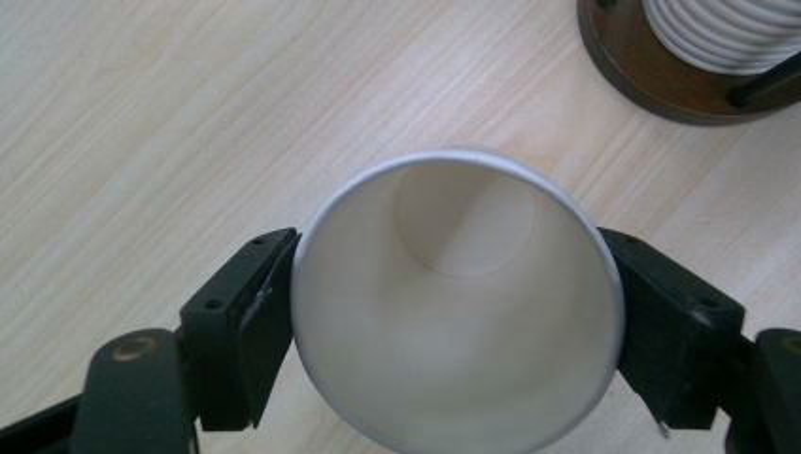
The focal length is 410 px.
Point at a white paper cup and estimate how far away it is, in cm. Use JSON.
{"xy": [458, 296], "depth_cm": 12.5}
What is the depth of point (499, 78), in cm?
17.8
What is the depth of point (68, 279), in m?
0.181
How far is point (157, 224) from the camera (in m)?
0.181
